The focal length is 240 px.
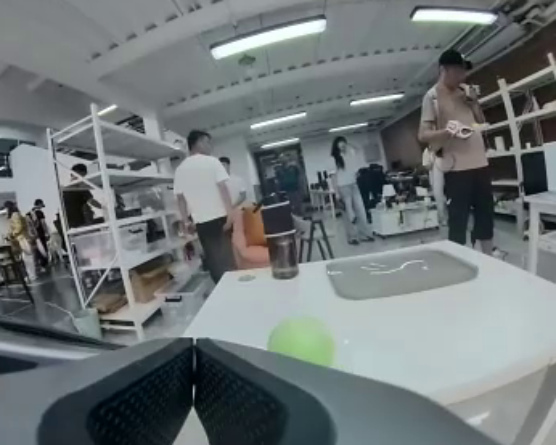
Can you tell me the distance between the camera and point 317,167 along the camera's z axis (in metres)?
5.937

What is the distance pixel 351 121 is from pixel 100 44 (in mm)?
5393

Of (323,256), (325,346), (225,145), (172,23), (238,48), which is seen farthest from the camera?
(225,145)

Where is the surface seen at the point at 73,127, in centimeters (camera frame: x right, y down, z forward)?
(-165.3, -82.5, 146.3)

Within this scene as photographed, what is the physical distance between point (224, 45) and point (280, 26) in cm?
57.5

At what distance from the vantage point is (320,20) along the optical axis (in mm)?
1988

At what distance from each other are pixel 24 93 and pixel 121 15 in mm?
5479

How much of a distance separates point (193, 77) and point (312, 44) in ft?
5.813

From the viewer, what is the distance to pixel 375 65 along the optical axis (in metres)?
3.677

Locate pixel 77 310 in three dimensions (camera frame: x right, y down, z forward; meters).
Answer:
(-1.724, 0.837, 1.610)

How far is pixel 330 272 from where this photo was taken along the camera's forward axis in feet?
2.407

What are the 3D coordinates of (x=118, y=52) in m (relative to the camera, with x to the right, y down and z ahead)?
(-1.528, -1.823, 1.826)

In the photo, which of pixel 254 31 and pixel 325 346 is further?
pixel 254 31

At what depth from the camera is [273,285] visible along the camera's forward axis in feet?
2.302

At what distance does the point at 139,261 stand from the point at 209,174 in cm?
98.7

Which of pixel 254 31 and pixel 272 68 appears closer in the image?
pixel 254 31

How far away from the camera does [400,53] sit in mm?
3594

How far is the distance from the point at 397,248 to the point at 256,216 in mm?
1925

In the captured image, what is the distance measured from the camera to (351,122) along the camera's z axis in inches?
227.93

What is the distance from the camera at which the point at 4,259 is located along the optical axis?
238.5 centimetres

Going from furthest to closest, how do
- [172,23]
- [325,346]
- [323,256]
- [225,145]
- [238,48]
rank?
[225,145], [323,256], [238,48], [172,23], [325,346]

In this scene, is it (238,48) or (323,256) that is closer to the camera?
(238,48)

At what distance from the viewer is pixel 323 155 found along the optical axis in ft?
19.216
